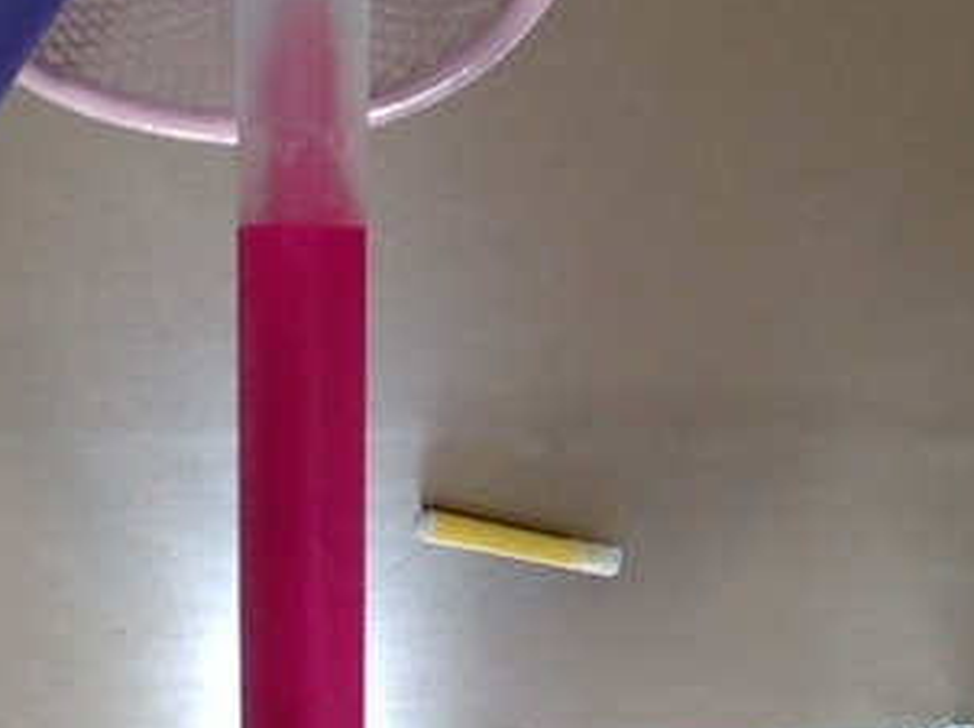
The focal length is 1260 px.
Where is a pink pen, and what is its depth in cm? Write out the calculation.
Location: (305, 464)
Endpoints: (241, 467), (364, 467)
Apparent size = 364 - 241 = 123 px
True size ~ 1.4 cm
Depth = focal length * true size / apparent size = 1260 * 1.4 / 123 = 14.3 cm
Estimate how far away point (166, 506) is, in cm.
61.1
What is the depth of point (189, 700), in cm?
102.1
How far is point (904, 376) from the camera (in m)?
0.51
